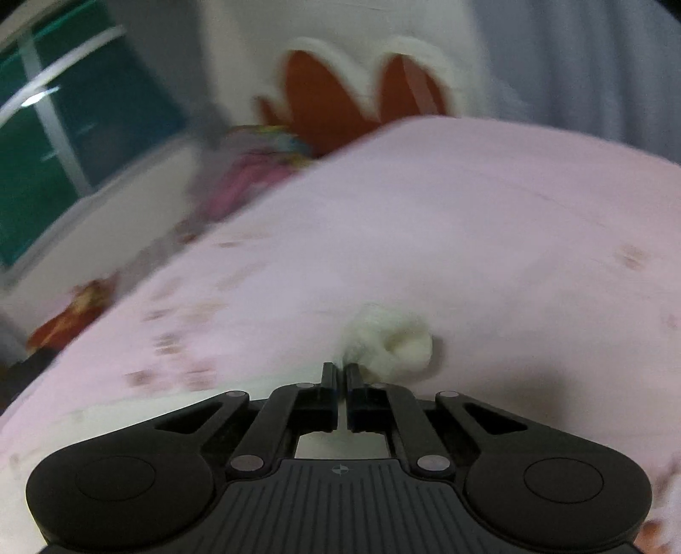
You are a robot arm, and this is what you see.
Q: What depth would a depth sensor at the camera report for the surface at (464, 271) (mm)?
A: 245 mm
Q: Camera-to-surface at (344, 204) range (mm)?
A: 412 mm
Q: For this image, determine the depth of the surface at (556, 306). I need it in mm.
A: 185 mm
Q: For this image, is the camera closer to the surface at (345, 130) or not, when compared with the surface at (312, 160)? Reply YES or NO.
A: YES
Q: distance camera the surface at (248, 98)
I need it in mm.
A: 1589 mm
